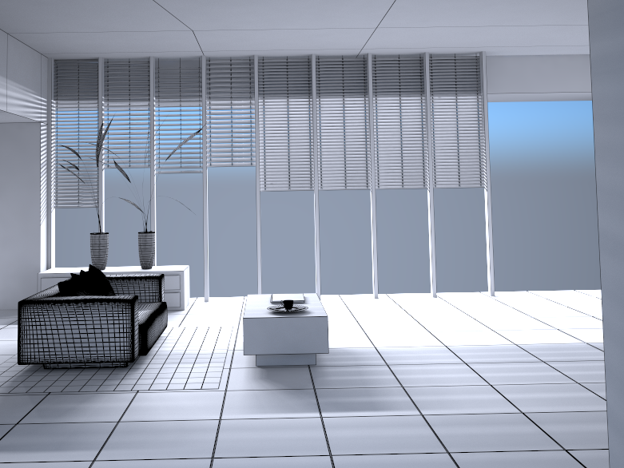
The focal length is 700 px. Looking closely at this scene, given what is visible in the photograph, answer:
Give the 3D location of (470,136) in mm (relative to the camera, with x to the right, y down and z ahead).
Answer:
(2004, -1244, 8961)

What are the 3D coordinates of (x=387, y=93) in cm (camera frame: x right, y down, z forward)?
(96, -178, 886)

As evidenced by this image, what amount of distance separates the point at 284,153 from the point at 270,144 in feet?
0.72

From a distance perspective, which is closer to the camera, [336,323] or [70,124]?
[336,323]

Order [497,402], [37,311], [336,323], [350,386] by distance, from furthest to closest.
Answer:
[336,323]
[37,311]
[350,386]
[497,402]

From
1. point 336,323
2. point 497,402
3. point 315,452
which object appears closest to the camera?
point 315,452

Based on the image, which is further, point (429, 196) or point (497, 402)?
point (429, 196)

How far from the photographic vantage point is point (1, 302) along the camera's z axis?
833 centimetres

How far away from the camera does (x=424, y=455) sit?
378 centimetres

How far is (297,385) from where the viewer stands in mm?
5073

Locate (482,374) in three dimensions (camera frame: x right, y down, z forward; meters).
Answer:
(1.23, 1.00, 5.32)

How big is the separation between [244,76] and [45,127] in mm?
2536

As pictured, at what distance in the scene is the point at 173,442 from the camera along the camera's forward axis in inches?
156

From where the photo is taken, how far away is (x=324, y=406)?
459 cm

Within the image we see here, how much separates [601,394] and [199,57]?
19.7ft

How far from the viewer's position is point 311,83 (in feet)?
28.9

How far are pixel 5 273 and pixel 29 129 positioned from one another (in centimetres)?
173

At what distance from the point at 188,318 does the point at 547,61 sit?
18.5 feet

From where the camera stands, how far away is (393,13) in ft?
22.1

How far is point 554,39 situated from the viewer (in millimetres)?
8175

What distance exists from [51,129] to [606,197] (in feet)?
24.3

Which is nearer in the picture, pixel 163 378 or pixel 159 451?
pixel 159 451

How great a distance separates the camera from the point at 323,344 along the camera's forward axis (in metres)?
5.53
